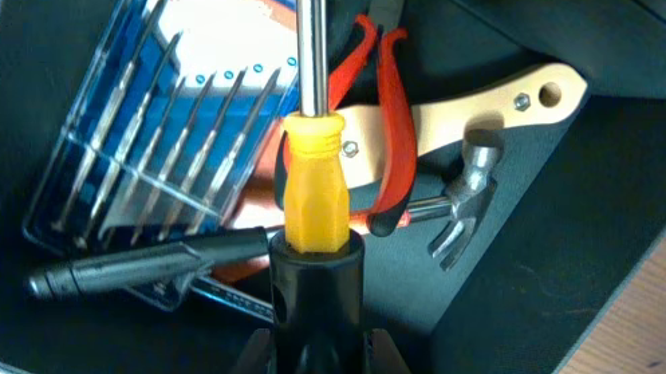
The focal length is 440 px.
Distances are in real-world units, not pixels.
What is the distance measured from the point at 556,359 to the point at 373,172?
0.307ft

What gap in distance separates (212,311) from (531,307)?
13.1 centimetres

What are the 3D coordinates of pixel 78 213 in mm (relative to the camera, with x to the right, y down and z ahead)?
(-99, 10, 166)

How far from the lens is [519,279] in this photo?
0.602 ft

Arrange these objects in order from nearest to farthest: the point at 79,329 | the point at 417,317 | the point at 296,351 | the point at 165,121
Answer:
1. the point at 296,351
2. the point at 79,329
3. the point at 165,121
4. the point at 417,317

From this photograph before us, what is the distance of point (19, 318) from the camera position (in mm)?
135

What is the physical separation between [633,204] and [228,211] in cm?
14.7

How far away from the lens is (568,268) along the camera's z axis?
16.1 centimetres

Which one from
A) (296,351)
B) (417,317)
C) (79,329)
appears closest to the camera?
(296,351)

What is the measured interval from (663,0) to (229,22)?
13.3 centimetres

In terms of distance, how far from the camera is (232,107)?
0.17m

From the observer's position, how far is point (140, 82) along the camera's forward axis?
0.16m

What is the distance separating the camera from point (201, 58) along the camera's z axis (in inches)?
6.43

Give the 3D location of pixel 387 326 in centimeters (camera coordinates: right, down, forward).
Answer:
(2.8, 7.1, 21.9)

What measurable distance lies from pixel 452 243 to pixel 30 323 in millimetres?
171

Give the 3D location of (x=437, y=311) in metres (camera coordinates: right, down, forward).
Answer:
(0.053, 0.064, 0.221)

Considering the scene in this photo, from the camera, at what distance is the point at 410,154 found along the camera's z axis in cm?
16.2

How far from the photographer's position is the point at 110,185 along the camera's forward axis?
0.17m

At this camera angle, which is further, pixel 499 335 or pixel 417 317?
pixel 417 317

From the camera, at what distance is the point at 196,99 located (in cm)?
16.6

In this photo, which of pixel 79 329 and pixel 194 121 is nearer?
pixel 79 329

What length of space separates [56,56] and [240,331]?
12.4cm

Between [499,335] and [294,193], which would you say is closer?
[294,193]
